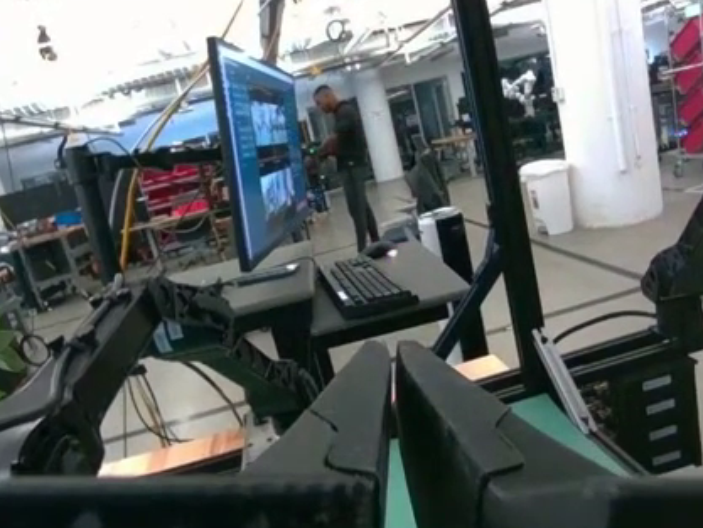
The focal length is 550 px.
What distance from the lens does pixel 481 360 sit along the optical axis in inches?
37.40

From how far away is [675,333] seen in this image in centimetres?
81.9

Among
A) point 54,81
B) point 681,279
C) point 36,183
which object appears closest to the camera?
point 681,279

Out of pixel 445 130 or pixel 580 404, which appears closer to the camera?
pixel 580 404

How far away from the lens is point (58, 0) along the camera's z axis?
4362 mm

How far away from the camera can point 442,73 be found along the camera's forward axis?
5294 mm

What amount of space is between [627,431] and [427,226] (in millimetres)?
1232

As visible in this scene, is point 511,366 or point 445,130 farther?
point 445,130

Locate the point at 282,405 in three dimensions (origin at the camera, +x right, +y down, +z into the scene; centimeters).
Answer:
(-9.6, 19.5, 74.8)

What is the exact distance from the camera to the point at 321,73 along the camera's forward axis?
5115mm

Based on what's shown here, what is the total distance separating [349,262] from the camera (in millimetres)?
1511

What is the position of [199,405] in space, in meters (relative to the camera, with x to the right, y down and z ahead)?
(-0.855, 0.797, 3.047)

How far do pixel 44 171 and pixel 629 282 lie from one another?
193.42 inches

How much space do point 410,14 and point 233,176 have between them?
4.699 m

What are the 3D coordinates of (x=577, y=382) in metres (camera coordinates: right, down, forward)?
(0.331, 0.174, 0.805)

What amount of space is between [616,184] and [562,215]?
1.742ft

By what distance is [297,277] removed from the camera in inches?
50.72

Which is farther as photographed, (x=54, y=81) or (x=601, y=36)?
(x=54, y=81)

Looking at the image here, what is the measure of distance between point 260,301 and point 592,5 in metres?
4.033

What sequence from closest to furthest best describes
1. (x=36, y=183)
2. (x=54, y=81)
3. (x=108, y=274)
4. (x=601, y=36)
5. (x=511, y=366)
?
1. (x=511, y=366)
2. (x=108, y=274)
3. (x=601, y=36)
4. (x=54, y=81)
5. (x=36, y=183)

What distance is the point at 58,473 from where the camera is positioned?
10.98 inches

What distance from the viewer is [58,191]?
198.02 inches

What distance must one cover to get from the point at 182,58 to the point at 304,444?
17.075ft
